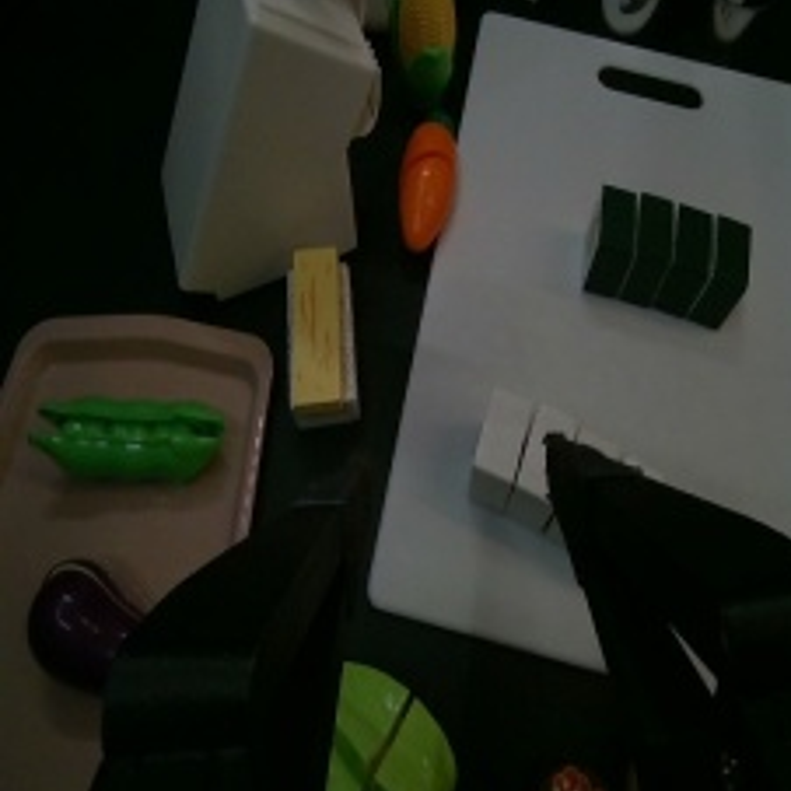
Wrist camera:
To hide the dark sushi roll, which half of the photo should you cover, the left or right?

right

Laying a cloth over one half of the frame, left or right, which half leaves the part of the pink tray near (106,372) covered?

left

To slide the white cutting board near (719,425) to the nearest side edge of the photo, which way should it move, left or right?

right

